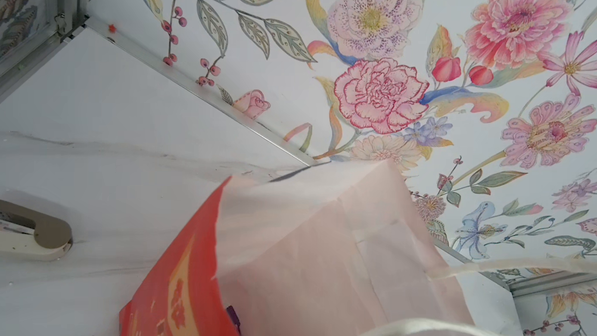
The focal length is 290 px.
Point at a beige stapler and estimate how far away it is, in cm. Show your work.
Location: (26, 234)
Opposite edges: (17, 256), (24, 207)
Size in pixels = sqrt((24 - 17)^2 + (256 - 207)^2) = 49 px
Physical size ≈ 4.0 cm
Depth = focal length * physical size / size in pixels = 290 * 4.0 / 49 = 23.7 cm
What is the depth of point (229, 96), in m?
0.50
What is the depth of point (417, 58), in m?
0.42
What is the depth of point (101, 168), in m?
0.33
